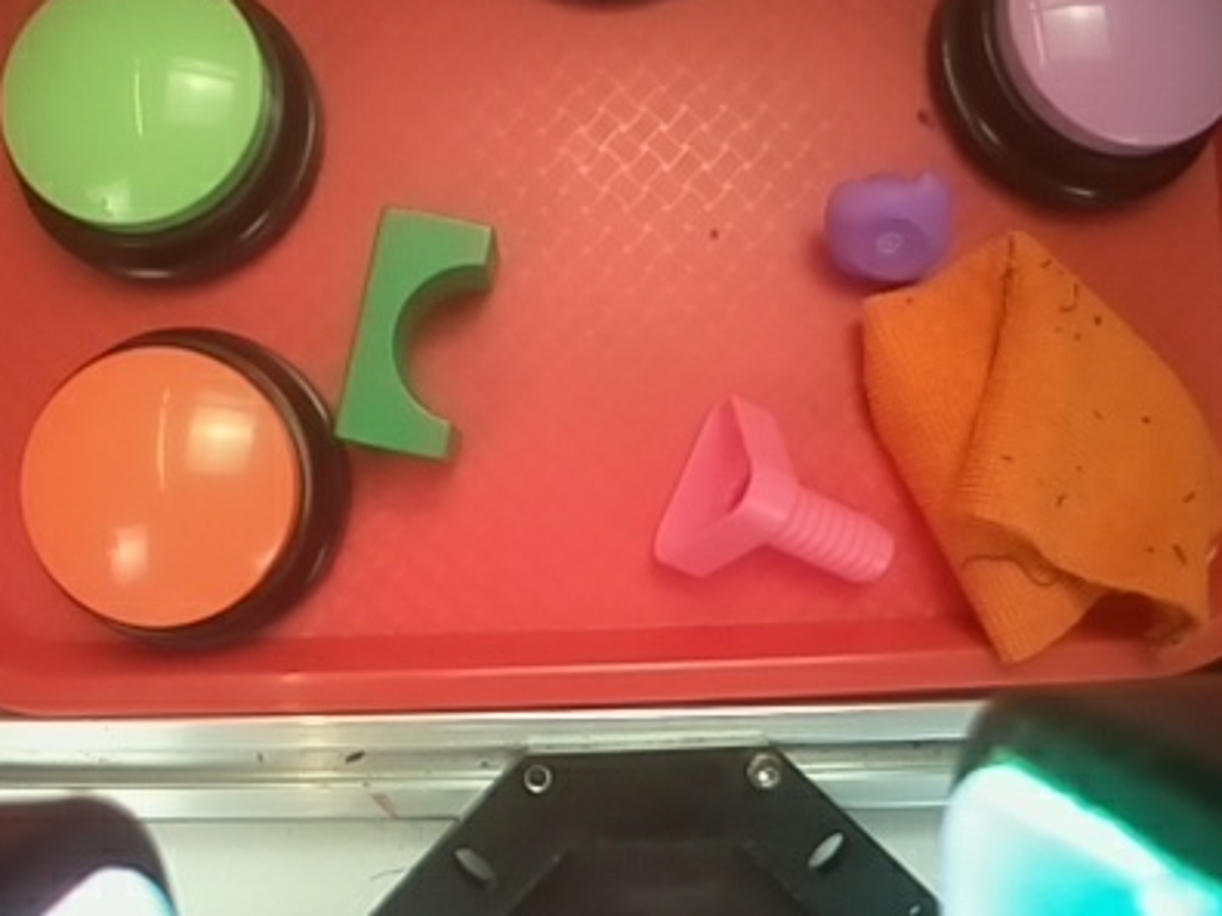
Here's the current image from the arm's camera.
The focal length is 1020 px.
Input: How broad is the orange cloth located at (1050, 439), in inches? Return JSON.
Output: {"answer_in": 3.1}
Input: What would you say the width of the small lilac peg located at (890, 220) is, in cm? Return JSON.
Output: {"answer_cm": 3.2}
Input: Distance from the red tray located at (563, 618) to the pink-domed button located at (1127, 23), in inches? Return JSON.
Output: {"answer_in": 8.6}
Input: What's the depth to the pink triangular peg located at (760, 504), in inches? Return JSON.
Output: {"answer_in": 9.5}
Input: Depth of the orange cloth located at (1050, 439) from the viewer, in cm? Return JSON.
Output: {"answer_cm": 25.4}
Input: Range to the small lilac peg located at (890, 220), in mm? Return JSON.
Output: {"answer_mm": 258}
